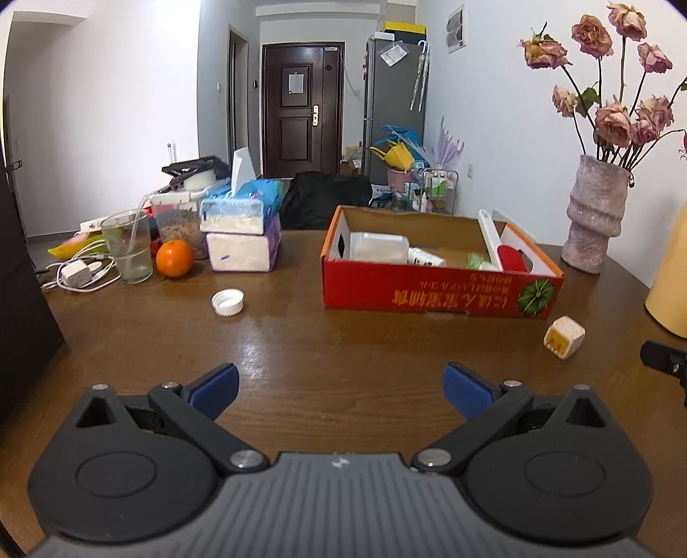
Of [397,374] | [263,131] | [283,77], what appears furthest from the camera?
[263,131]

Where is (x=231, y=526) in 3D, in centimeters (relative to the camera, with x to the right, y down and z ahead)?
(-1.8, 3.8, 3.9)

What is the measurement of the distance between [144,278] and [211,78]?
278.3cm

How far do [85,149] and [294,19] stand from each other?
3.213m

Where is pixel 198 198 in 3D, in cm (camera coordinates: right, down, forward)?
(-23.0, -14.2, 46.4)

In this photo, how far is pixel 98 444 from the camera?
0.050 metres

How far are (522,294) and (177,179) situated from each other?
1.808ft

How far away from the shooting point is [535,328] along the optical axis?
374 mm

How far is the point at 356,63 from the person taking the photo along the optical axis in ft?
12.120

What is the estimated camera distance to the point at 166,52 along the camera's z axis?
6.014 feet

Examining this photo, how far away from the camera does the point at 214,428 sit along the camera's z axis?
0.070 meters

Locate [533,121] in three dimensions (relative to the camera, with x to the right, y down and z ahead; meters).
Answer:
(0.811, -0.699, 1.048)

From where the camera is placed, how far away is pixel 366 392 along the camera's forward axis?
0.289 m

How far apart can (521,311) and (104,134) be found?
3347 mm

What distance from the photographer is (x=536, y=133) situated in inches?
40.95

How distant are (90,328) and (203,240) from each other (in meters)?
0.238

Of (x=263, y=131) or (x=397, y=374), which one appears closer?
(x=397, y=374)

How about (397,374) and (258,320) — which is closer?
(397,374)

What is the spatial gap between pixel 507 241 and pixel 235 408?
1.708 feet

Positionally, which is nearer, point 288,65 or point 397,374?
point 397,374

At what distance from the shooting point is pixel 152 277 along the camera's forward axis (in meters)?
0.464

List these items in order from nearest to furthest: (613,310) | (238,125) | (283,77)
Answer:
(613,310) < (238,125) < (283,77)

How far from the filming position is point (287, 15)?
3.194 m
